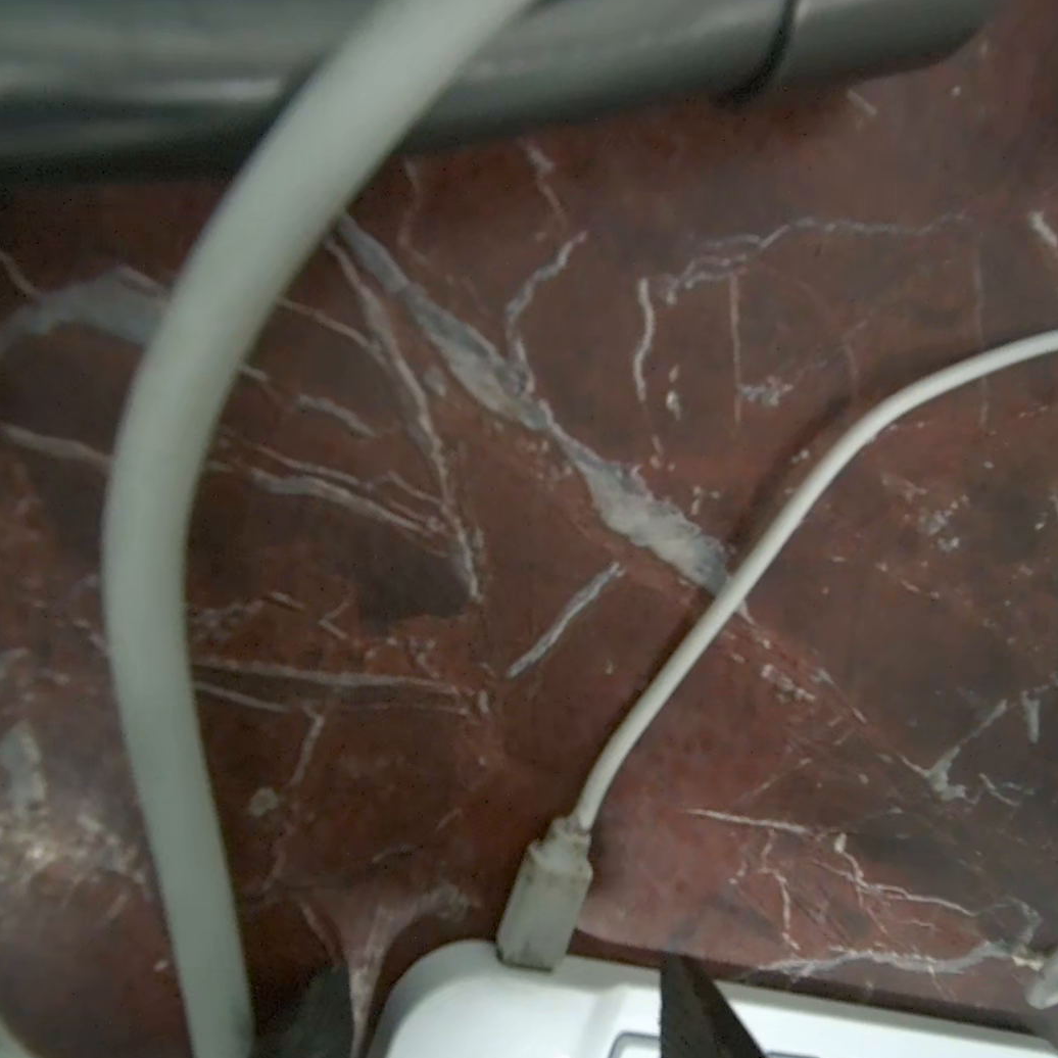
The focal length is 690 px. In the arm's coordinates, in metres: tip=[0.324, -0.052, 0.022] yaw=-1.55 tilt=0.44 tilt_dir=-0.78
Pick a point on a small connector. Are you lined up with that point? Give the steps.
Small connector: pixel (555, 873)
Spot straight below the gripper: (496, 973)
Gap right in the picture ≈ 0.008 m
Gap up in the picture ≈ 0.013 m
Picture right, in the arm's axes = (cos(yaw), sin(yaw)) = (cos(-1.55), sin(-1.55)) = (0.021, -1.000)
Picture up, in the arm's axes = (-sin(yaw), cos(yaw)) = (1.000, 0.021)
Move = gap right · picture right + gap up · picture up = 0.008 · (0.021, -1.000) + 0.013 · (1.000, 0.021) = (0.013, -0.008) m
New position = tip + move = (0.324, -0.052) + (0.013, -0.008) = (0.337, -0.060) m
Distance to move = √(0.013² + (-0.008)²) = 0.015 m
Lined up (within 0.02 m)? 0.015 < 0.02, so yes
